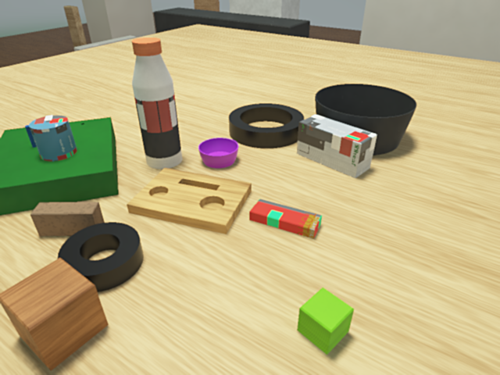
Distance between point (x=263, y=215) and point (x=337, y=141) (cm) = 14.0
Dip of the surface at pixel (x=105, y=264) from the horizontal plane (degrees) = 0
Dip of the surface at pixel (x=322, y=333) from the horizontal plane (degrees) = 90
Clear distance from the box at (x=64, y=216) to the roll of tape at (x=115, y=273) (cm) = 0.7
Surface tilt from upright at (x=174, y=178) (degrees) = 89
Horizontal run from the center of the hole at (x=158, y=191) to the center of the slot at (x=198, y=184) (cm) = 4.3
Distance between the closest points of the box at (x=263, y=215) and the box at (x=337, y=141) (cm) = 10.0
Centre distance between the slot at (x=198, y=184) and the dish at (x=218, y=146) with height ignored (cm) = 7.6
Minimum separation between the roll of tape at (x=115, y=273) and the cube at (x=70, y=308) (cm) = 0.6
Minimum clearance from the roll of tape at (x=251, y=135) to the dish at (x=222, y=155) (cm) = 2.7
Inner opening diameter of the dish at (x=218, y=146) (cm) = 4.8
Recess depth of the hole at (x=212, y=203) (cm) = 0.9
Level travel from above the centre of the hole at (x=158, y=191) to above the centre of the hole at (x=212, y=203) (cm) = 6.3
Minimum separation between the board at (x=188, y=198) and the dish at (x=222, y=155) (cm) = 3.0
